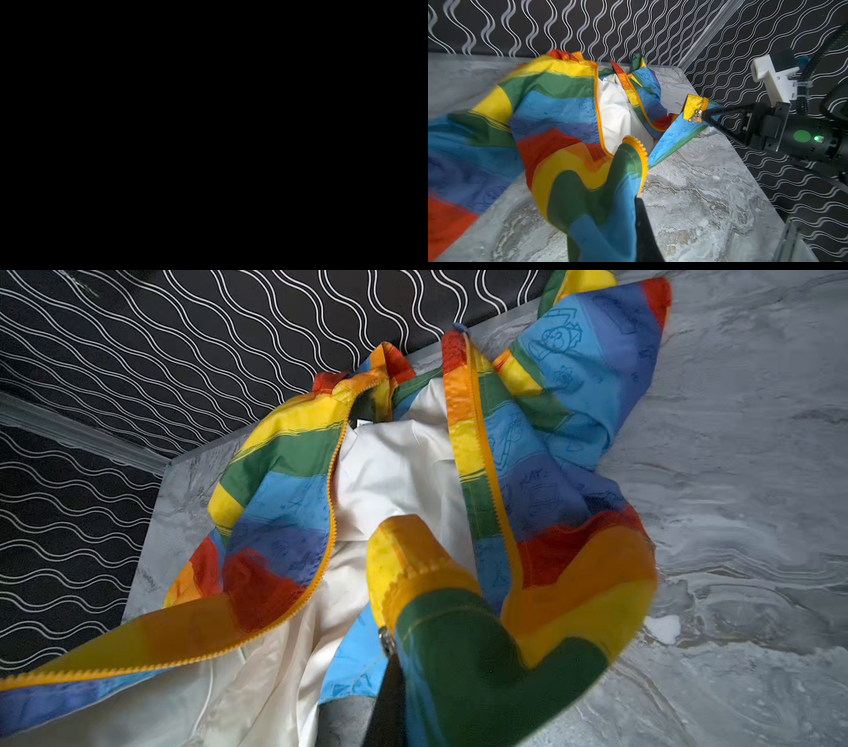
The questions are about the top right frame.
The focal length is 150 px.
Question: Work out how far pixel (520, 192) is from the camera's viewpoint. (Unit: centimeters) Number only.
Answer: 25.2

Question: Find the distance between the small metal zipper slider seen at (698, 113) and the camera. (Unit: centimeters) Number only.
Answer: 27.9

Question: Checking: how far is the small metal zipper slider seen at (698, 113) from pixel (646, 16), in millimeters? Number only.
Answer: 374

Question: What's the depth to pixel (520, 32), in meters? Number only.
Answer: 0.357

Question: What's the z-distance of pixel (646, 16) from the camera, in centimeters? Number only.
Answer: 47.6

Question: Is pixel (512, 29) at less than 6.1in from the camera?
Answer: nope

